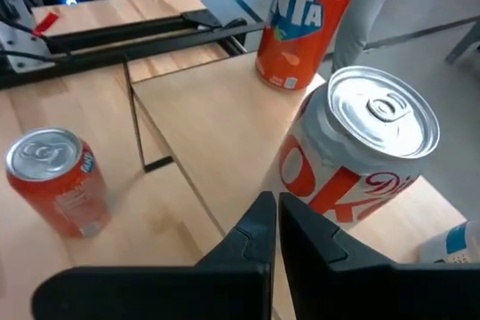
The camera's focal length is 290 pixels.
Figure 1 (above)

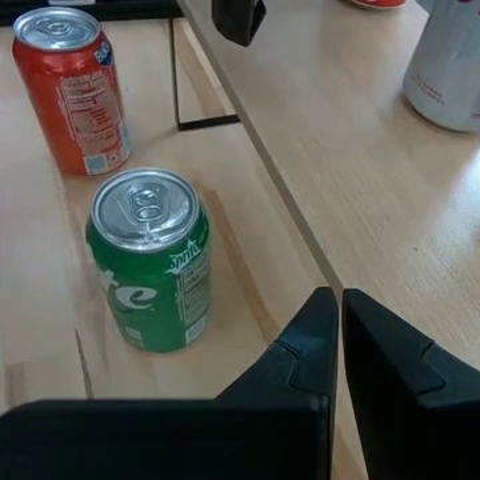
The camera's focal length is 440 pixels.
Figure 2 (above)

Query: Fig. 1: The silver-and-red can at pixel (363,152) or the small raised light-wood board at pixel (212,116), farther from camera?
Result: the small raised light-wood board
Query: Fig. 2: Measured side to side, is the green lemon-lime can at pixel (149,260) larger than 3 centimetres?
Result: yep
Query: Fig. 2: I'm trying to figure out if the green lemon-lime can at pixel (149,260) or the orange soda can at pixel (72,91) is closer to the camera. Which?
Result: the green lemon-lime can
